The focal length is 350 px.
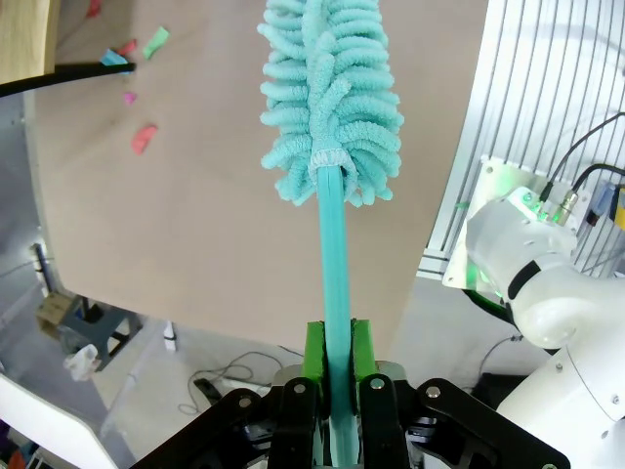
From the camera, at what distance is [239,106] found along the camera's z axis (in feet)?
1.248

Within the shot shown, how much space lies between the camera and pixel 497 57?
0.441 m

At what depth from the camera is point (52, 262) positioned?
1.705m

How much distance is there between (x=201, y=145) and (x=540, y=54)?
0.523m

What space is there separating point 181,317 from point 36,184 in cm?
160.7

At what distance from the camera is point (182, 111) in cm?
38.7

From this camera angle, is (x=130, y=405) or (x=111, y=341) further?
(x=130, y=405)

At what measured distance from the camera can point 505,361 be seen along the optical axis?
1.653 meters

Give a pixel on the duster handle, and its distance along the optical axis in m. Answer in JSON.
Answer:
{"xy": [334, 254], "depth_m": 0.129}

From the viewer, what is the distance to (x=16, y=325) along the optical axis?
66.53 inches

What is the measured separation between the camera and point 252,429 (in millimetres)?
95

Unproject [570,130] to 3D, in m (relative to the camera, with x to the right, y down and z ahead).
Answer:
(0.425, -0.185, 0.467)

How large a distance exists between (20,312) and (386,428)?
2.529 meters

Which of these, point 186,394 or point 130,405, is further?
point 130,405

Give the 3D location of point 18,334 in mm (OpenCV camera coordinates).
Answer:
(-2049, 644, 1749)

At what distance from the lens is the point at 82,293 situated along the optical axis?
54.7 centimetres

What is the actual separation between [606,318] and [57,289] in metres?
2.478
